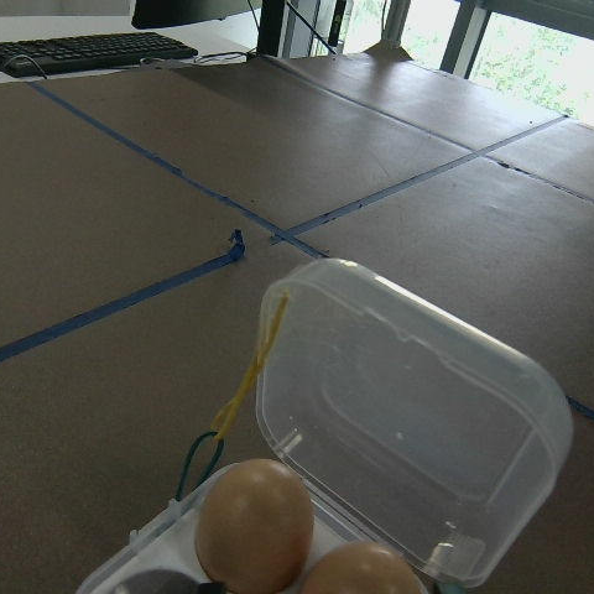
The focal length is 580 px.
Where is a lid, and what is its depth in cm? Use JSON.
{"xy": [412, 420], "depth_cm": 20.8}
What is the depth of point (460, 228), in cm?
56.1
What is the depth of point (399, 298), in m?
0.172
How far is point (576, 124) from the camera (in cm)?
100.1
